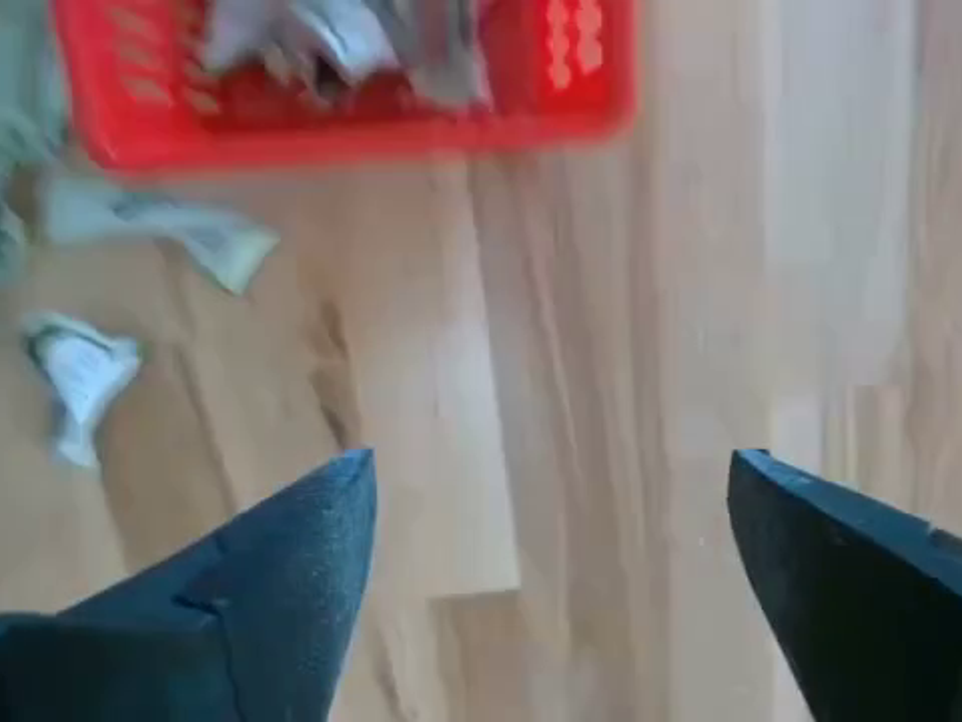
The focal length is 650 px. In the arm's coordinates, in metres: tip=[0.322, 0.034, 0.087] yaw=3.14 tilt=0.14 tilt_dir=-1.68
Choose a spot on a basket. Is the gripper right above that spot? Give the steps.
Basket: at (349, 81)
Where the gripper would land: (525, 354)
Offset right in the picture ≈ -0.049 m
Offset up in the picture ≈ 0.077 m
Picture right, in the arm's axes = (cos(yaw), sin(yaw)) = (cos(3.14), sin(3.14)) = (-1.000, 0.002)
Picture up, in the arm's axes = (-sin(yaw), cos(yaw)) = (-0.002, -1.000)
Move = offset right * picture right + offset up * picture up = -0.049 * (-1.000, 0.002) + 0.077 * (-0.002, -1.000) = (0.049, -0.077) m
New position = tip + move = (0.322, 0.034) + (0.049, -0.077) = (0.371, -0.043) m
Distance to move = sqrt(0.049^2 + (-0.077)^2) = 0.091 m
Lined up (within 0.02 m)? 0.091 >= 0.02, so no
